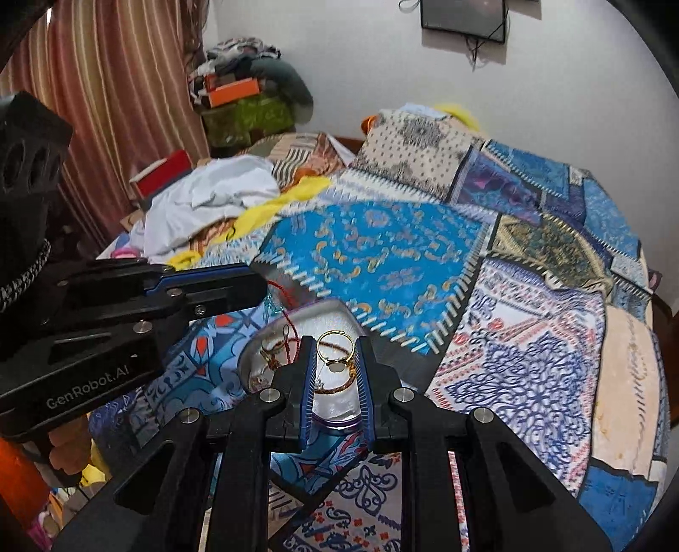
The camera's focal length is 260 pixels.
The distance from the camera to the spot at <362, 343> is 11.2 cm.
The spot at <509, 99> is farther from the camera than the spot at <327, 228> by 51.0 cm.
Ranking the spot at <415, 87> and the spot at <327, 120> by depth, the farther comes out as the spot at <327, 120>.
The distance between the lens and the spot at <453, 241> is 29.3 cm.
